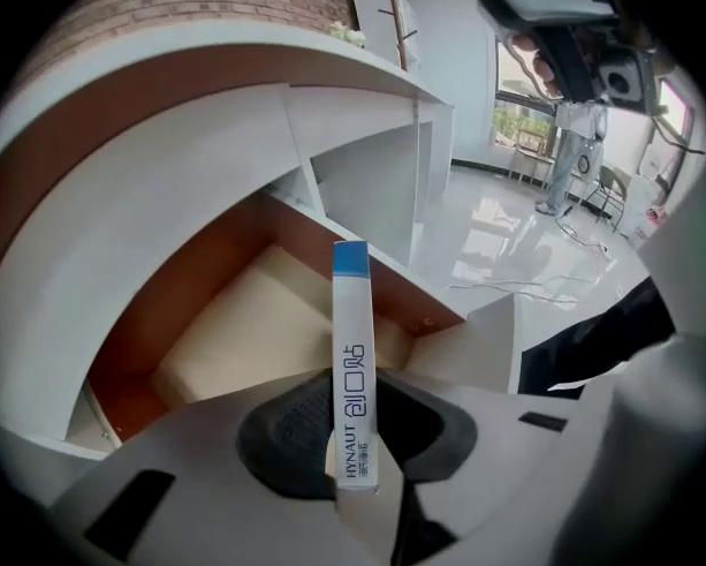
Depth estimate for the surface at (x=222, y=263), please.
0.192 m
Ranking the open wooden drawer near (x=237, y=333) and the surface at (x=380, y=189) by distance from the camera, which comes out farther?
The surface at (x=380, y=189)
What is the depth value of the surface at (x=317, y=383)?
0.089 m
